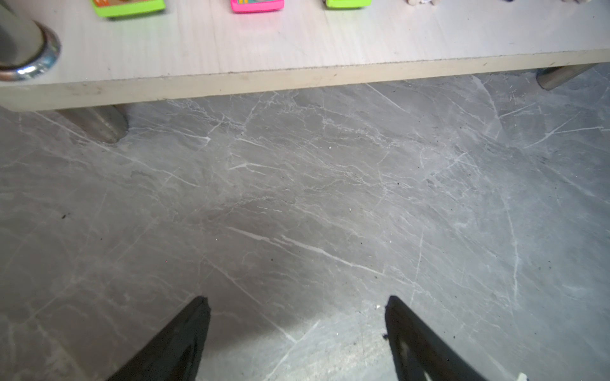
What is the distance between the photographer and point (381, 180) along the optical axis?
0.187 m

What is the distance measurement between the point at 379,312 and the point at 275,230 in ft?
0.316

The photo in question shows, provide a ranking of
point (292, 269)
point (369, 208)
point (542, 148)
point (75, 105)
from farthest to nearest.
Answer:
point (542, 148) → point (369, 208) → point (292, 269) → point (75, 105)

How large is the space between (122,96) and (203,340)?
11.6 cm

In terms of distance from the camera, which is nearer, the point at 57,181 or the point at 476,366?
the point at 57,181

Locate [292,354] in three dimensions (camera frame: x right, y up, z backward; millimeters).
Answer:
(-4, -105, -143)

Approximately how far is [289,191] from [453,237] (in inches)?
5.84

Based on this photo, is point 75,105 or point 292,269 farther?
point 292,269

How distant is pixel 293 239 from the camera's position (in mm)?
161

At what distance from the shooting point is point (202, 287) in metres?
0.143

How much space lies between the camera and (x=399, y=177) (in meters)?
0.191

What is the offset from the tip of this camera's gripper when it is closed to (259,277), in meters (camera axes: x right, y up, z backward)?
(-0.028, -0.009, -0.055)

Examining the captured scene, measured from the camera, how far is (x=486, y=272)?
0.184 m

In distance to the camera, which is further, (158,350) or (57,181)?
(57,181)

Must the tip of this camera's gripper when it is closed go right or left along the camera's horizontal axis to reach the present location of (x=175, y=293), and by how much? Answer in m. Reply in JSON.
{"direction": "left", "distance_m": 0.080}

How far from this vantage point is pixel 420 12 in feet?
0.494

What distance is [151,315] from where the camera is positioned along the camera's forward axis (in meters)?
0.134

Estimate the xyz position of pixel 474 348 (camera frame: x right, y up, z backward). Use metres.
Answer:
(0.138, -0.118, -0.166)

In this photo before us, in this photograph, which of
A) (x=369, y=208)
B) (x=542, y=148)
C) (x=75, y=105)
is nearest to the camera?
(x=75, y=105)

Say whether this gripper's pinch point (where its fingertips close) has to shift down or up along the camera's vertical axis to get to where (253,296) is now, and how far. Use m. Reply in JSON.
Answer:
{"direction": "down", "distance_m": 0.020}

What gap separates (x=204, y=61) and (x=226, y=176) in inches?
2.97

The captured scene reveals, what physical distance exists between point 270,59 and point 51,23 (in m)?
0.104

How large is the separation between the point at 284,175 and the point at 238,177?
0.036 metres

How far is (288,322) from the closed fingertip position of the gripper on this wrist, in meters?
0.064

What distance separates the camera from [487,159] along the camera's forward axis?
0.706ft

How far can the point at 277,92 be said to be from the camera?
190 mm

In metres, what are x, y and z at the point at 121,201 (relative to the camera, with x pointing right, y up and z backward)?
(-0.121, -0.009, -0.146)
